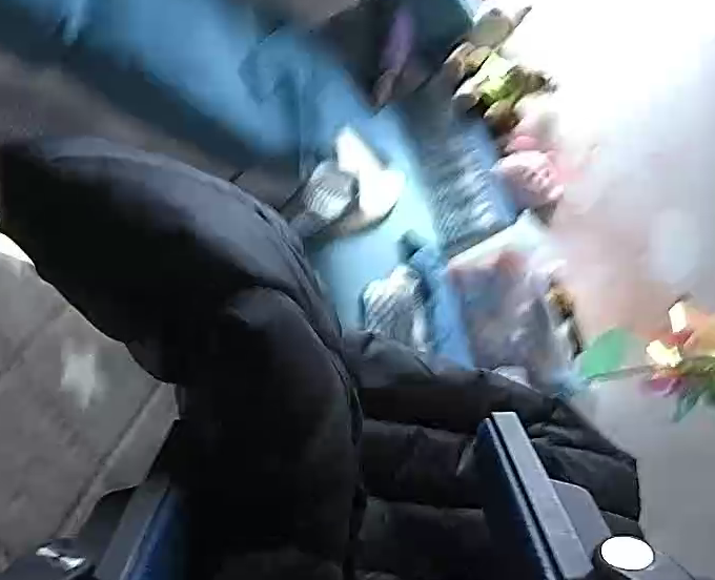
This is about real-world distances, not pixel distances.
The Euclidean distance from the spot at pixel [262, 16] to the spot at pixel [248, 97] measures 0.4 m.
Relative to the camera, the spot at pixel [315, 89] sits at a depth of 1.6 m.
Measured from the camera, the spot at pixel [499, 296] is 1.6 m away.
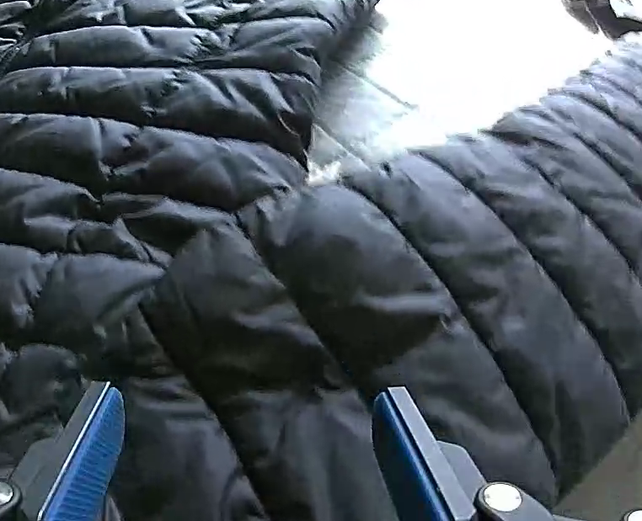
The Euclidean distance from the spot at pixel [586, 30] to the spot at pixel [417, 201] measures 0.3 m.
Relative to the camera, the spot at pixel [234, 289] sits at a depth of 0.2 m.
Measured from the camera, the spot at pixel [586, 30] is 0.4 m away.
